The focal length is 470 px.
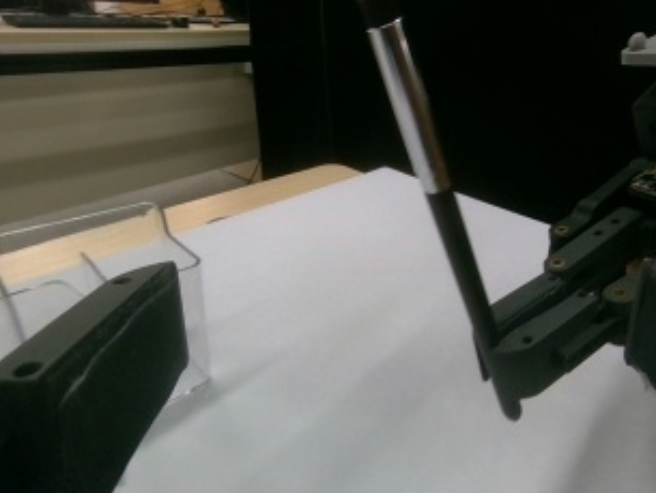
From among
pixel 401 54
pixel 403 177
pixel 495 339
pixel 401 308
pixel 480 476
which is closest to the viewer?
pixel 401 54

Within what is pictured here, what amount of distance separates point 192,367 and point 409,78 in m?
0.23

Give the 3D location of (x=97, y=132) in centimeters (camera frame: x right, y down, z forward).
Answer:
(-69.2, -34.5, 145.6)

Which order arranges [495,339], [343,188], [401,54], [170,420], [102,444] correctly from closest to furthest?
[102,444] < [401,54] < [495,339] < [170,420] < [343,188]

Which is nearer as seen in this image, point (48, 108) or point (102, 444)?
point (102, 444)

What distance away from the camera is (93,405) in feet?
0.21

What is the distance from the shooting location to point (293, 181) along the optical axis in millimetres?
653

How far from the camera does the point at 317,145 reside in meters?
1.54

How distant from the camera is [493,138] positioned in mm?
1046

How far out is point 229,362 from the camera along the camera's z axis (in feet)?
1.01

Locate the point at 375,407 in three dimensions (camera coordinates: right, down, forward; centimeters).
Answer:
(2.9, 9.6, 27.7)

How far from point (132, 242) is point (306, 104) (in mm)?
1246

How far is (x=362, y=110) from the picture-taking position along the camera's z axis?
137.4cm

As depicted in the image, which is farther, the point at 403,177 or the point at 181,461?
the point at 403,177

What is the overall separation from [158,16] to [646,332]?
79.28 inches

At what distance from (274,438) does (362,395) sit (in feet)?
0.20

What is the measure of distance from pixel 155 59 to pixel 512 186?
86.7cm

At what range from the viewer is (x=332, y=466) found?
0.24 meters

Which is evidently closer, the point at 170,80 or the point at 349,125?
the point at 349,125

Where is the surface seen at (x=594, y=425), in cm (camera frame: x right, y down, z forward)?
(16.0, 10.7, 26.8)

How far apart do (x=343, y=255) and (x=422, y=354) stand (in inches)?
5.69

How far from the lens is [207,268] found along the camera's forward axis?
40.8 centimetres

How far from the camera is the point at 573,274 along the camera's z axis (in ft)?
0.55
